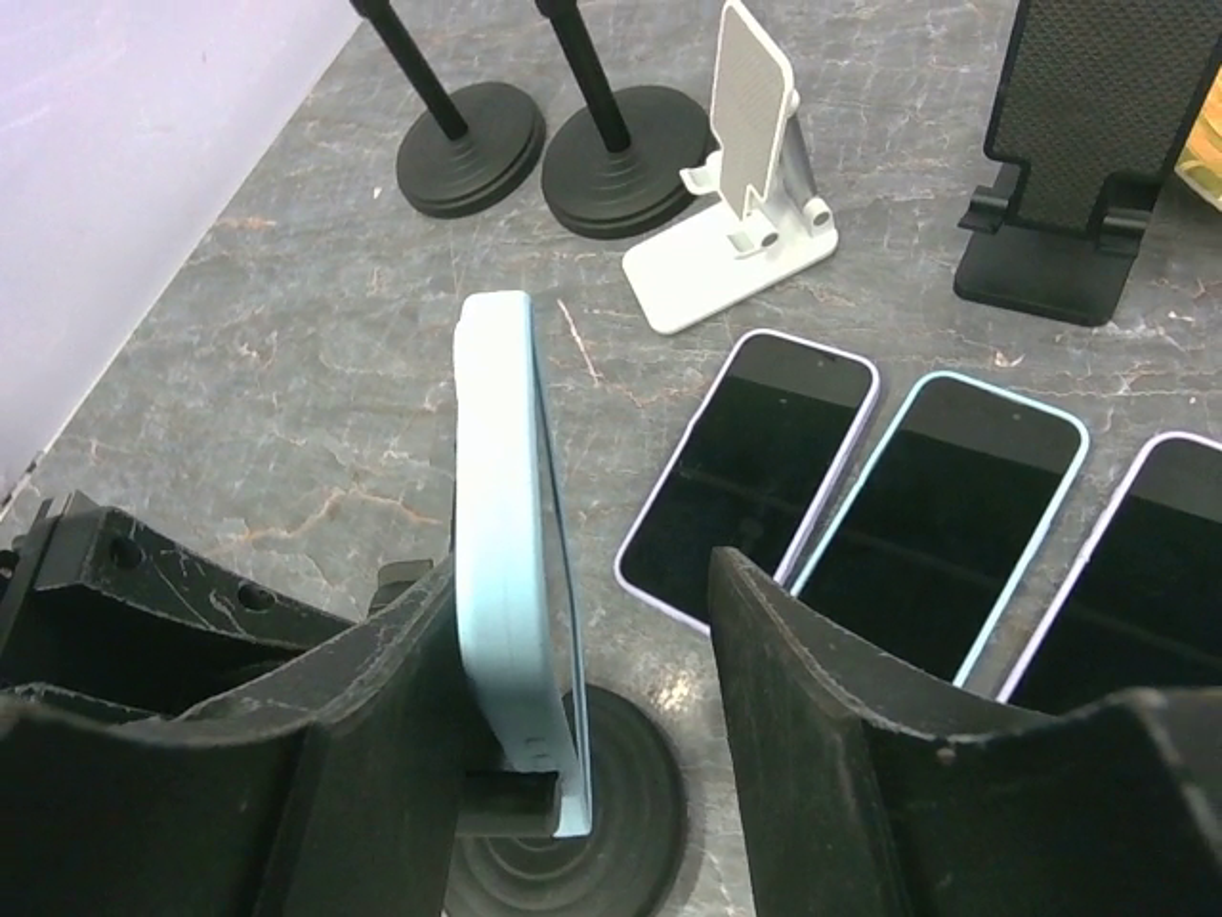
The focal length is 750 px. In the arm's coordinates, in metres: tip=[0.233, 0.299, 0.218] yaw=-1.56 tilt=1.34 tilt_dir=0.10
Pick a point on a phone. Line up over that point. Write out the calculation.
Phone: at (927, 549)
Going straight down, the gripper lands at: (598, 564)
Gap right in the image ≈ 0.077 m
Gap up in the image ≈ 0.058 m
Image right, in the arm's axes = (cos(yaw), sin(yaw)) = (cos(-1.56), sin(-1.56)) = (0.011, -1.000)
Image up, in the arm's axes = (-sin(yaw), cos(yaw)) = (1.000, 0.011)
Move = gap right × image right + gap up × image up = 0.077 × (0.011, -1.000) + 0.058 × (1.000, 0.011) = (0.059, -0.076) m
New position = tip + move = (0.233, 0.299) + (0.059, -0.076) = (0.292, 0.223) m
Length of the move = √(0.059² + (-0.076)²) = 0.096 m
Lined up before moving (within 0.02 m)? 0.096 ≥ 0.02, so no
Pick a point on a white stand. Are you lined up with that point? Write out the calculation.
White stand: at (770, 228)
Going straight down, the gripper lands at: (598, 564)
Gap right in the image ≈ 0.033 m
Gap up in the image ≈ 0.217 m
Image right, in the arm's axes = (cos(yaw), sin(yaw)) = (cos(-1.56), sin(-1.56)) = (0.011, -1.000)
Image up, in the arm's axes = (-sin(yaw), cos(yaw)) = (1.000, 0.011)
Move = gap right × image right + gap up × image up = 0.033 × (0.011, -1.000) + 0.217 × (1.000, 0.011) = (0.217, -0.031) m
New position = tip + move = (0.233, 0.299) + (0.217, -0.031) = (0.450, 0.268) m
Length of the move = √(0.217² + (-0.031)²) = 0.219 m
Lined up (within 0.02 m)? 0.219 ≥ 0.02, so no
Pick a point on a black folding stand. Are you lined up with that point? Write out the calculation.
Black folding stand: at (1104, 77)
Going straight down, the gripper lands at: (598, 564)
Gap right in the image ≈ 0.162 m
Gap up in the image ≈ 0.198 m
Image right, in the arm's axes = (cos(yaw), sin(yaw)) = (cos(-1.56), sin(-1.56)) = (0.011, -1.000)
Image up, in the arm's axes = (-sin(yaw), cos(yaw)) = (1.000, 0.011)
Move = gap right × image right + gap up × image up = 0.162 × (0.011, -1.000) + 0.198 × (1.000, 0.011) = (0.200, -0.160) m
New position = tip + move = (0.233, 0.299) + (0.200, -0.160) = (0.433, 0.139) m
Length of the move = √(0.200² + (-0.160)²) = 0.256 m
Lined up (within 0.02 m)? 0.256 ≥ 0.02, so no
